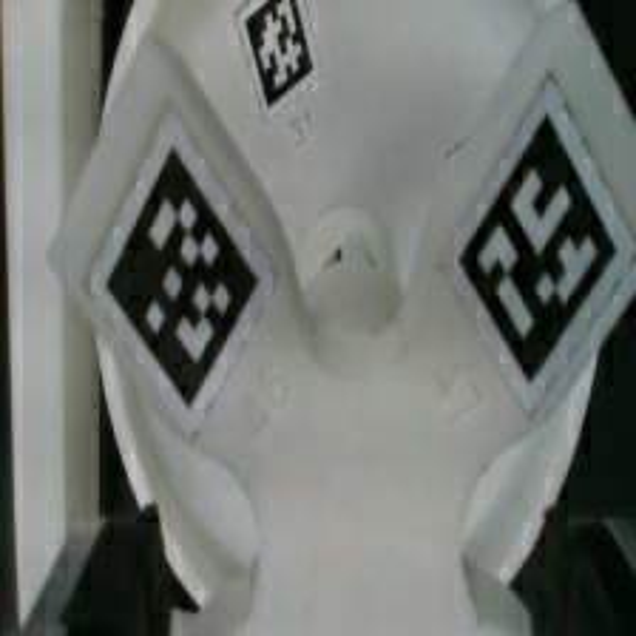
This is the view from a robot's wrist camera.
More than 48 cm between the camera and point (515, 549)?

No.

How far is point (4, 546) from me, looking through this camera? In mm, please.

About 210 mm.

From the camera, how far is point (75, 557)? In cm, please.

About 7.0 cm.

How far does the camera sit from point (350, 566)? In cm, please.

About 9.0 cm.

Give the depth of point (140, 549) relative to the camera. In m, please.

About 0.072 m.

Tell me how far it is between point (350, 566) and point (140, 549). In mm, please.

About 40 mm.

